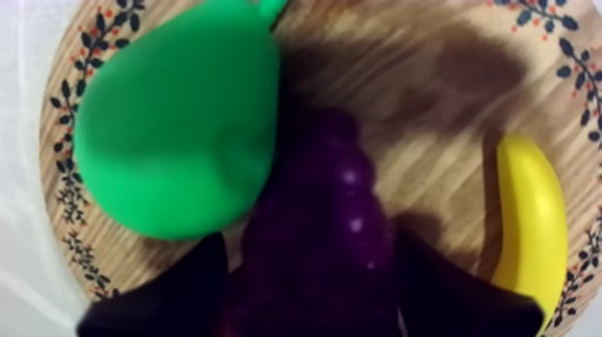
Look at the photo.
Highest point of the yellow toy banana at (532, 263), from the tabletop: 3.9 cm
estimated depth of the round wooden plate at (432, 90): 12.8 cm
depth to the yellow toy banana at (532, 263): 11.3 cm
